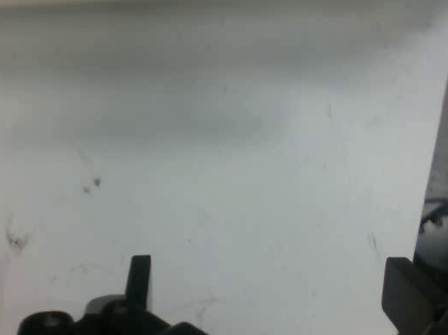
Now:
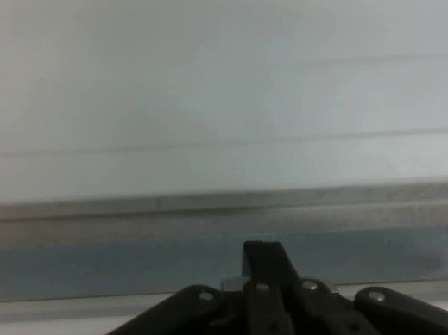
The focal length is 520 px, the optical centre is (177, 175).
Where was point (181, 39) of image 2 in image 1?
out of view
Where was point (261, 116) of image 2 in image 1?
out of view
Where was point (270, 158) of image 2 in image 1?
out of view
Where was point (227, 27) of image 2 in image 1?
out of view
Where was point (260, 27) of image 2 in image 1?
out of view
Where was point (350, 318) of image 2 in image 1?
on the gripper
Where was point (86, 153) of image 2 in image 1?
out of view
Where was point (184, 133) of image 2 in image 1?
out of view
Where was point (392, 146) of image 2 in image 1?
out of view
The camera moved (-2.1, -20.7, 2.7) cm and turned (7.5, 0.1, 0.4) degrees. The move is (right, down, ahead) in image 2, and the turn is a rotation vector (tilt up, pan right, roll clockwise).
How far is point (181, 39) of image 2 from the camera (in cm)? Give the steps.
In image 1: out of view, so can't triangulate
Estimated depth ≈ 21.0 cm
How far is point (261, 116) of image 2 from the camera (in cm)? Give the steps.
In image 1: out of view, so can't triangulate
Estimated depth ≈ 19.9 cm
